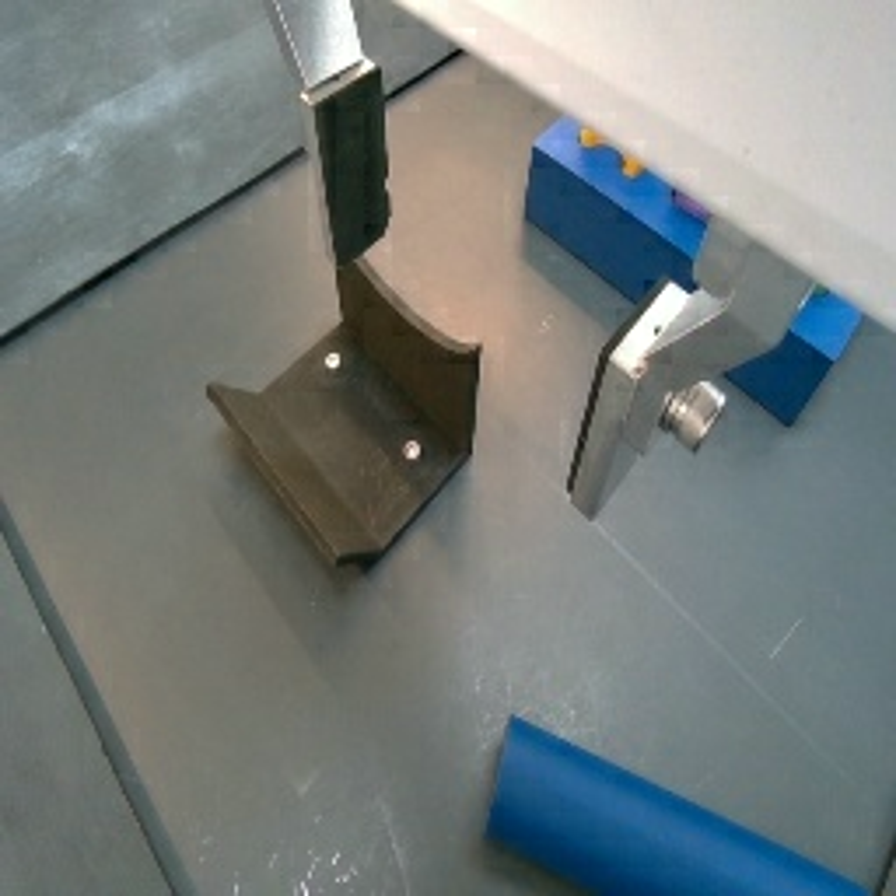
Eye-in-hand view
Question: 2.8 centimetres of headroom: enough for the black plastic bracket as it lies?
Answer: No.

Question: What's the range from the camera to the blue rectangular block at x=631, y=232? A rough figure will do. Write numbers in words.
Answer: Thirty-eight centimetres.

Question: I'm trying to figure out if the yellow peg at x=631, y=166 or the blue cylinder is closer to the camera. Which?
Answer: The blue cylinder.

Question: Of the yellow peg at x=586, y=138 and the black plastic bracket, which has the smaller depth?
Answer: The black plastic bracket.

